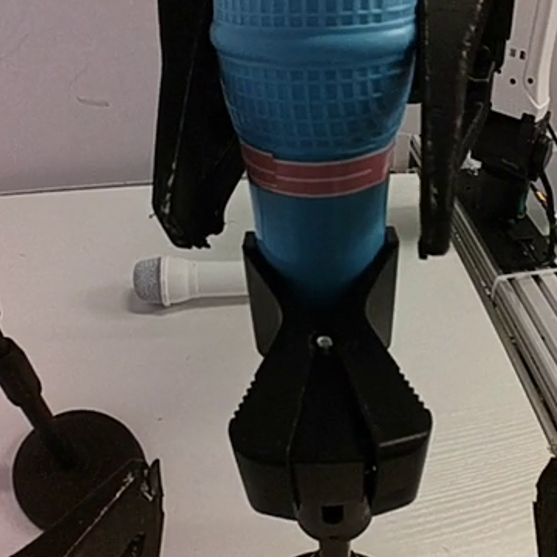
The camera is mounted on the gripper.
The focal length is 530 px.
Compared with the jaws, the white microphone is off to the left.
Along the gripper's pointing direction, the white microphone lies ahead of the fingertips by 34 cm.
